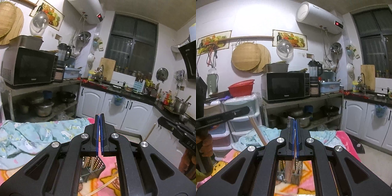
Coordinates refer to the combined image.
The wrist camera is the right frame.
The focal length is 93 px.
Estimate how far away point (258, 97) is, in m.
0.818
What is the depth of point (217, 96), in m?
0.667
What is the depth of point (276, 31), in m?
1.060
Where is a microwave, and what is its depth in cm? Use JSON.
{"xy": [285, 86], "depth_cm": 86.7}
